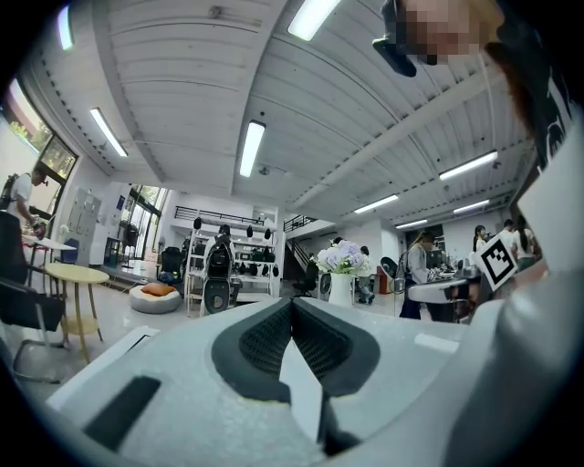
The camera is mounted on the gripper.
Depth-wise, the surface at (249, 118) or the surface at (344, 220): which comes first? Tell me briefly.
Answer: The surface at (249, 118), by the look of it.
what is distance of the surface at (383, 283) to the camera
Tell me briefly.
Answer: Approximately 4.30 m.
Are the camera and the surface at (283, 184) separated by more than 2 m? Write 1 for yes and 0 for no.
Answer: 1
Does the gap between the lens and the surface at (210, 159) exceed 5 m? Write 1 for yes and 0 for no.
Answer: 0
